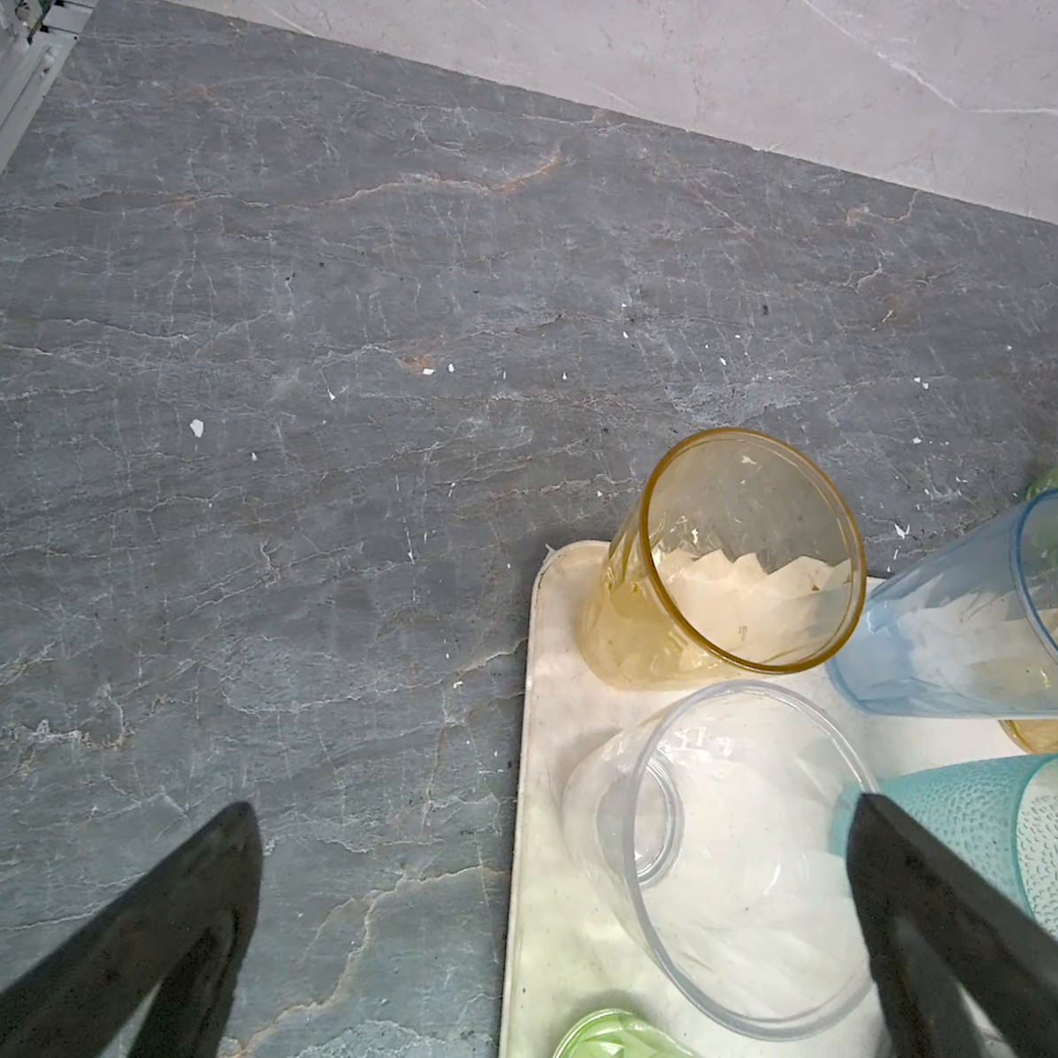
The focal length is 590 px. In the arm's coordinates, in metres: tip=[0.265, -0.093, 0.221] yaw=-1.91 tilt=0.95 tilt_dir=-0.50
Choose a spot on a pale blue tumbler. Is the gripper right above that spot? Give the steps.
Pale blue tumbler: at (1026, 637)
Going straight down, the gripper lands at: (458, 828)
Error right in the image ≈ 0.196 m
Error up in the image ≈ 0.060 m
Image right, in the arm's axes = (cos(yaw), sin(yaw)) = (cos(-1.91), sin(-1.91)) = (-0.333, -0.943)
Image up, in the arm's axes = (-sin(yaw), cos(yaw)) = (0.943, -0.333)
Move = error right · image right + error up · image up = 0.196 · (-0.333, -0.943) + 0.060 · (0.943, -0.333) = (-0.009, -0.205) m
Goal = tip + move = (0.265, -0.093) + (-0.009, -0.205) = (0.256, -0.298) m
Length of the move = √((-0.009)² + (-0.205)²) = 0.205 m
Lined up (within 0.02 m)? 0.205 ≥ 0.02, so no
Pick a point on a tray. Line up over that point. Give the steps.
Tray: at (579, 964)
Going straight down, the gripper lands at: (458, 828)
Error right in the image ≈ 0.058 m
Error up in the image ≈ -0.052 m
Image right, in the arm's axes = (cos(yaw), sin(yaw)) = (cos(-1.91), sin(-1.91)) = (-0.333, -0.943)
Image up, in the arm's axes = (-sin(yaw), cos(yaw)) = (0.943, -0.333)
Move = error right · image right + error up · image up = 0.058 · (-0.333, -0.943) + (-0.052) · (0.943, -0.333) = (-0.068, -0.037) m
Goal = tip + move = (0.265, -0.093) + (-0.068, -0.037) = (0.197, -0.130) m
Length of the move = √((-0.068)² + (-0.037)²) = 0.077 m
Lined up before the move (within 0.02 m)? 0.077 ≥ 0.02, so no
